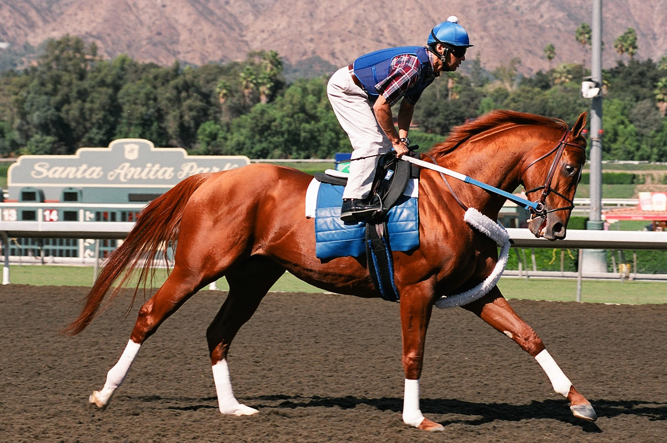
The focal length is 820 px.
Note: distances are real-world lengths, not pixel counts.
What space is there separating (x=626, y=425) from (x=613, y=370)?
1.60m

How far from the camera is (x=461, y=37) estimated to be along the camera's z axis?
15.2 ft

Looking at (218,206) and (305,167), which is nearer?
(218,206)

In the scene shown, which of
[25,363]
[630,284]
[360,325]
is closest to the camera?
[25,363]

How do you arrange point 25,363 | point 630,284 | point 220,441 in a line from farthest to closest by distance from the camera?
point 630,284, point 25,363, point 220,441

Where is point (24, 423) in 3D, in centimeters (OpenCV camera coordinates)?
(-176, 115, 469)

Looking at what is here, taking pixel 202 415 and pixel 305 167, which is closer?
pixel 202 415

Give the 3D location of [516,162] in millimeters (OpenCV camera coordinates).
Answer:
(1077, -349, 4835)

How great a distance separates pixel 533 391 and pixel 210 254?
7.89 ft

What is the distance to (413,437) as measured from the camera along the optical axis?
451 cm

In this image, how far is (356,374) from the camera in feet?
20.0

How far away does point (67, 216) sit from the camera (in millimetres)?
16380

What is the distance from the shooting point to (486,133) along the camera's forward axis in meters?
4.97

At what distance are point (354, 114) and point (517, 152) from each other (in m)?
0.98

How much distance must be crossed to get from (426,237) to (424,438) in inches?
43.5

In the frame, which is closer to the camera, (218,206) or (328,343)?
(218,206)

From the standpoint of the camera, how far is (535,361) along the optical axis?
652 centimetres

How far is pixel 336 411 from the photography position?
16.6ft

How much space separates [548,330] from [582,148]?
136 inches

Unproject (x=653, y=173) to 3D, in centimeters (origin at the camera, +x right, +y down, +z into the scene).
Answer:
(2867, -433, 7372)

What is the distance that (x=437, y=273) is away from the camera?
4652mm

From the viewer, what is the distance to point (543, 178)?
4729mm

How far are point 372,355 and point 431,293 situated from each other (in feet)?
7.26
